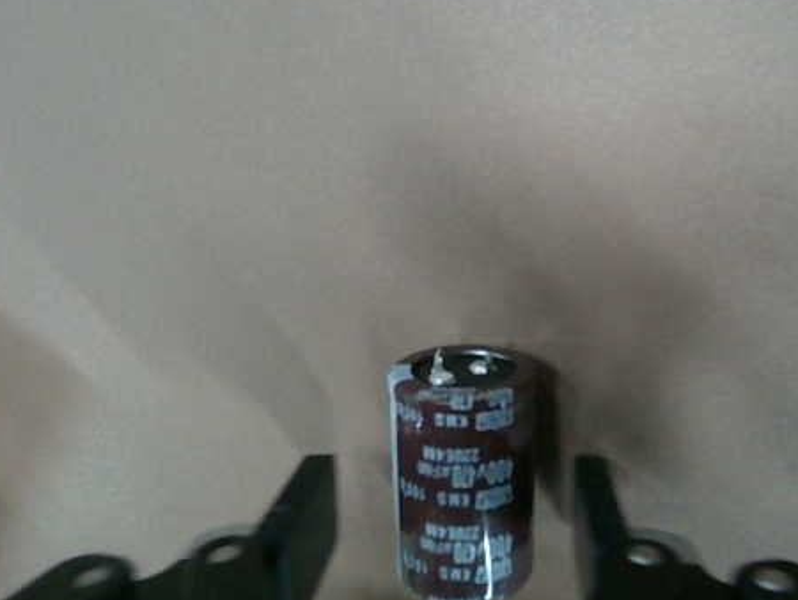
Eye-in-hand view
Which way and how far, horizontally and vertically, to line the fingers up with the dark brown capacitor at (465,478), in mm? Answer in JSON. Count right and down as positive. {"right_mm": 5, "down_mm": -24}
